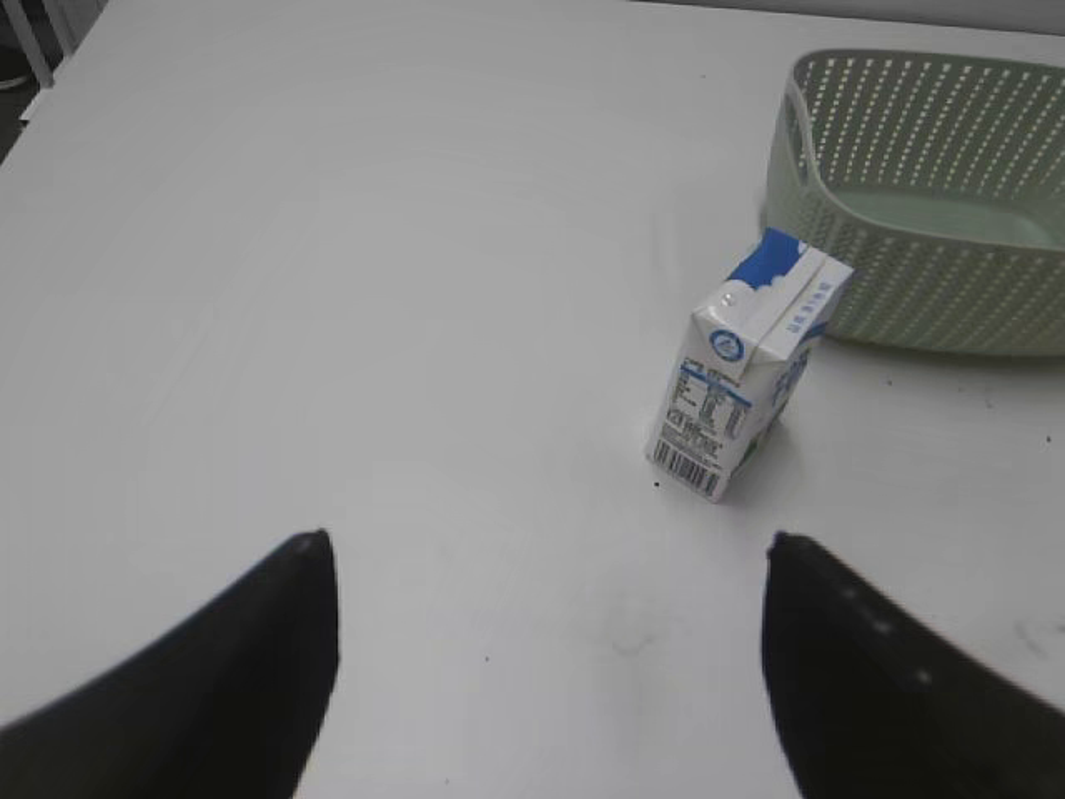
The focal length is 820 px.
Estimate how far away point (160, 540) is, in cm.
35.3
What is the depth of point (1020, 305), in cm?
38.2
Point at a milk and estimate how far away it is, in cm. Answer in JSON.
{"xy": [749, 367], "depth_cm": 29.9}
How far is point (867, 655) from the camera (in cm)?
8.6
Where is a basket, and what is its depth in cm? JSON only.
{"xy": [934, 298], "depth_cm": 38.7}
